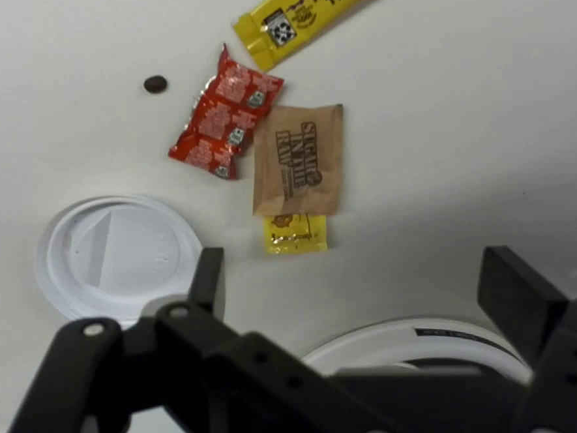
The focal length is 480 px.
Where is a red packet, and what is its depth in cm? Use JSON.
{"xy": [229, 118], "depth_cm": 24.7}
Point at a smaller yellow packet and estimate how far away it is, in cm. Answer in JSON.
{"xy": [296, 233], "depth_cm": 28.0}
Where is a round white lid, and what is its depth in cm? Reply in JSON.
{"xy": [132, 252], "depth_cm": 28.2}
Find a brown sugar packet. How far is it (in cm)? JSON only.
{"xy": [299, 160], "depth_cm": 25.9}
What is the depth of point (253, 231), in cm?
28.8
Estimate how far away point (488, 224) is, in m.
0.305
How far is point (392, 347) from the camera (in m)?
0.309
